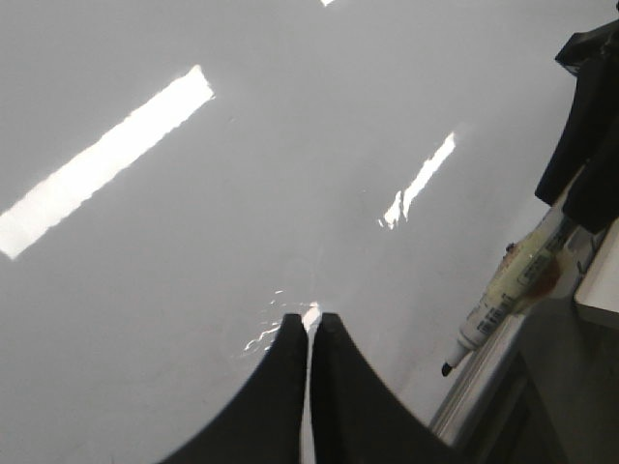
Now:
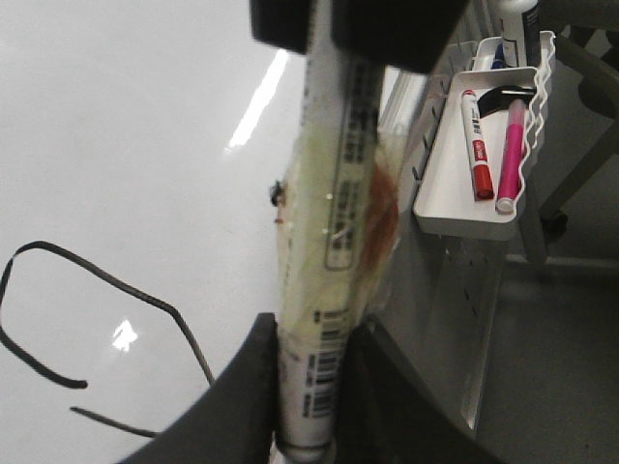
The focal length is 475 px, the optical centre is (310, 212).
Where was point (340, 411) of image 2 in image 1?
on the gripper
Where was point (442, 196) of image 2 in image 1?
[602, 293]
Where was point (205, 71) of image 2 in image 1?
[434, 170]
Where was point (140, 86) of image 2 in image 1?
[396, 177]
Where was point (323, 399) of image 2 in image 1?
moved
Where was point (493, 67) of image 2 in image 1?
out of view
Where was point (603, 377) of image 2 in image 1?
out of view
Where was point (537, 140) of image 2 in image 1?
out of view
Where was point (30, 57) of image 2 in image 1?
[341, 154]
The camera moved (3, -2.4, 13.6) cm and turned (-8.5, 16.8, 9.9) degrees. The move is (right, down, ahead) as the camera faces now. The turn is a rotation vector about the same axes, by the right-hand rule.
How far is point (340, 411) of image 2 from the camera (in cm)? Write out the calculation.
Same point in image 1: it moves with the camera, so can't triangulate
Estimated depth ≈ 9.7 cm
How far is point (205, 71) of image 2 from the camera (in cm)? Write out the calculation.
Same point in image 1: (434, 170)
Lens distortion: small
With the camera's turn undone = (434, 170) rotated by (8.5, -16.8, -9.9) degrees = (279, 91)
Parallax in x = 279 − 205 = 74 px
Pixels from centre = 279 − 310 = -31 px
Depth = (focal length × move right − pixels from centre × move ahead) ÷ parallax = (475 × 3 − (-31) × 13.6) ÷ 74 = (1425 − (-421.6)) ÷ 74 = 1846.6 ÷ 74 = 25.0 cm
